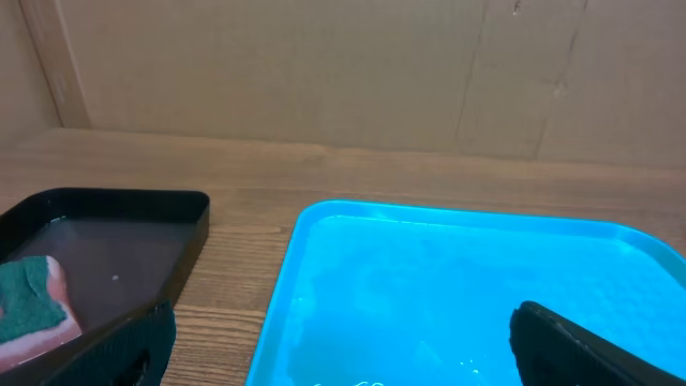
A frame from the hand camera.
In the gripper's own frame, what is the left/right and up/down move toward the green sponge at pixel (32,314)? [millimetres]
Move the gripper 229 millimetres left and 120 millimetres down.
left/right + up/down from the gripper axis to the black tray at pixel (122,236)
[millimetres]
In the end effector's frame, pointing the fingers straight at the black tray at pixel (122,236) calls for a shift of 234 millimetres left and 130 millimetres down.
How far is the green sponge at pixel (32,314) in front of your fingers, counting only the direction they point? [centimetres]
11.8 centimetres ahead.
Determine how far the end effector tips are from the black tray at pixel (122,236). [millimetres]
Around 359 millimetres, I'd say.
